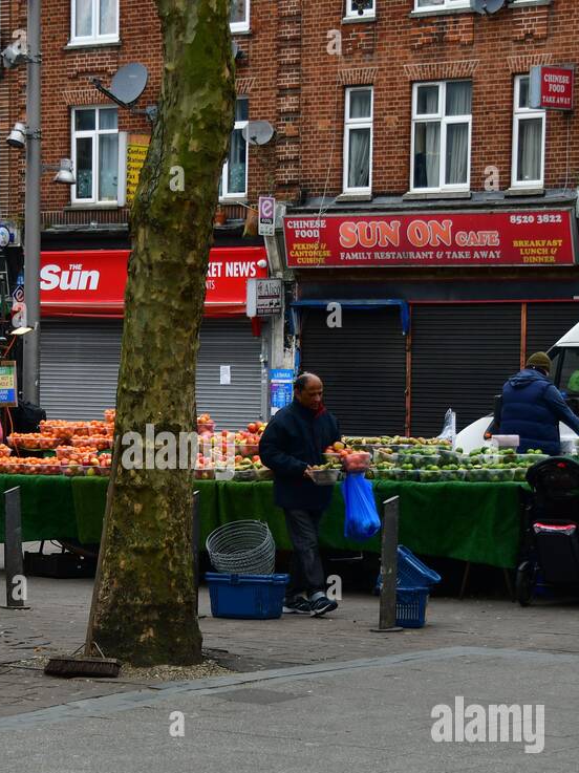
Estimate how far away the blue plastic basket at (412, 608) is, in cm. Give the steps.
Opposite edges: (412, 587), (412, 629)
Physical size ≈ 31.9 cm
Size in pixels = 629 - 587 = 42 px
Focal length ≈ 1780 px
Distance from the camera = focal length * physical size / size in pixels = 1780 * 31.9 / 42 = 1352.0 cm
